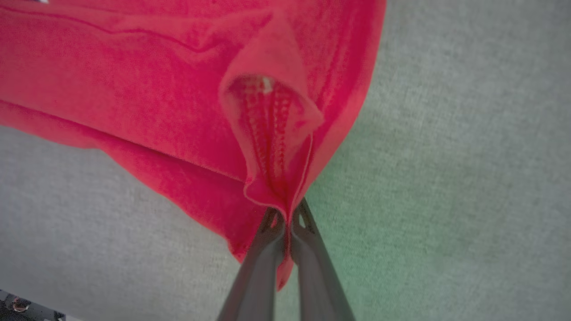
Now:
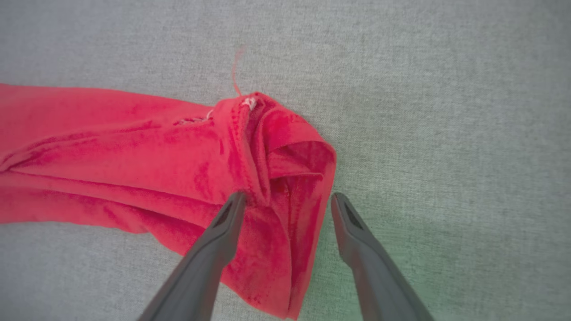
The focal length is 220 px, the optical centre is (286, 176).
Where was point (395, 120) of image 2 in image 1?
[459, 63]
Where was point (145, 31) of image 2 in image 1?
out of view
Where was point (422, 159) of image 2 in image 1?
[475, 126]
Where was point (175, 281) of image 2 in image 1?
on the gripper
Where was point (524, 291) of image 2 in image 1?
[521, 278]
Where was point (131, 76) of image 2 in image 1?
out of view
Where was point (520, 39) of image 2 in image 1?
out of view
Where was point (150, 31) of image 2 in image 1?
out of view
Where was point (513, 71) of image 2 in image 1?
out of view
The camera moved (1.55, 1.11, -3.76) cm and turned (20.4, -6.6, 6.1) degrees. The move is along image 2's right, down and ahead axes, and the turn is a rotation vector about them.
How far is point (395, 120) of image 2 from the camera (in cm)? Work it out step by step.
In image 1: (459, 63)
Lens distortion: small
Without the rotation = (459, 63) rotated by (-20.4, 6.6, -6.1) degrees = (469, 126)
Shift in x = 469 − 395 = 74 px
Pixels from centre = 469 − 286 = 183 px
Depth = (focal length × move right − pixels from centre × move ahead) ÷ shift = (220 × 1.55 − 183 × (-3.76)) ÷ 74 = (341 − (-688.08)) ÷ 74 = 1029.08 ÷ 74 = 13.9 cm
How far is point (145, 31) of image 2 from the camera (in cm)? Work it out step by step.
In image 1: out of view, so can't triangulate
Depth ≈ 18.4 cm
